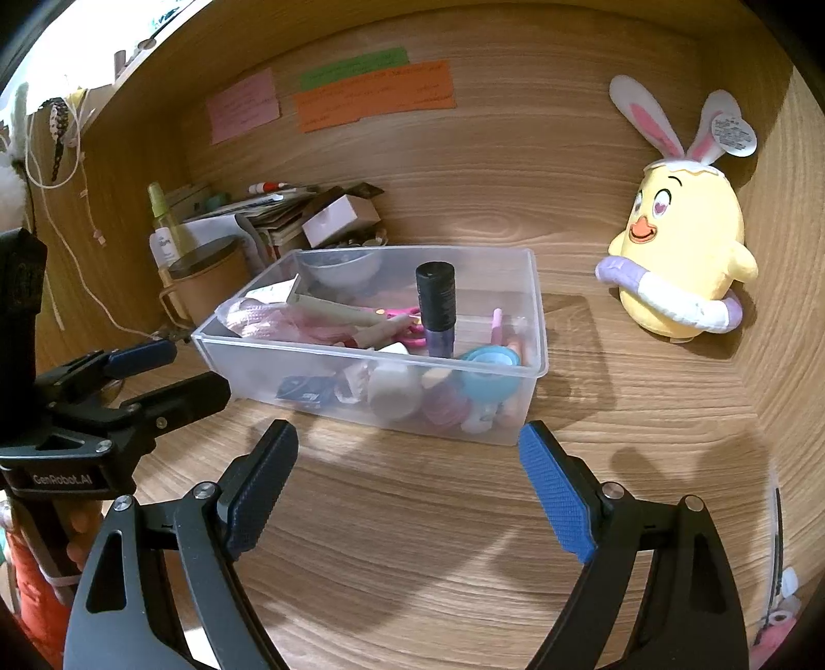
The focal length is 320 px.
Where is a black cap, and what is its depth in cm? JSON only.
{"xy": [437, 309], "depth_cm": 21.1}
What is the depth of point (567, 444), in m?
0.19
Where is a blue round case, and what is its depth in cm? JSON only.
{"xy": [485, 368], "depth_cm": 15.5}
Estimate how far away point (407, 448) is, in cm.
20.7
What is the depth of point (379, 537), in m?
0.16
